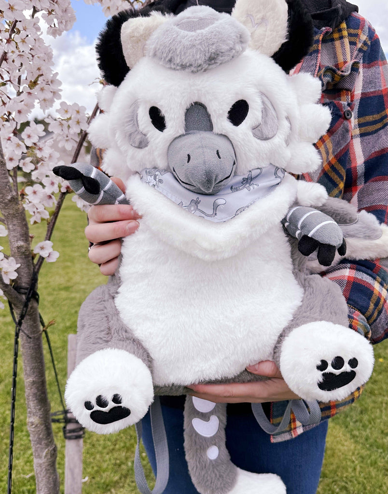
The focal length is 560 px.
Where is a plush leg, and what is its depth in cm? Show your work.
Pixel: (107, 369)
Edge pixels: (100, 286), (114, 432)
Size in pixels = √((114 − 100)² + (432 − 286)²) = 147 px
Physical size ≈ 14.0 cm
Distance = focal length × physical size / size in pixels = 560 × 14.0 / 147 = 53.3 cm
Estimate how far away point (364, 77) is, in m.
0.713
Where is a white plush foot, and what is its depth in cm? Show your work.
Pixel: (325, 361)
Edge pixels: (280, 361), (373, 362)
Size in pixels = √((373 − 280)² + (362 − 361)²) = 93 px
Physical size ≈ 9.0 cm
Distance = focal length × physical size / size in pixels = 560 × 9.0 / 93 = 54.2 cm
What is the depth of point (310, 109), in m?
0.582
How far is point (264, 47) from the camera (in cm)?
56.1
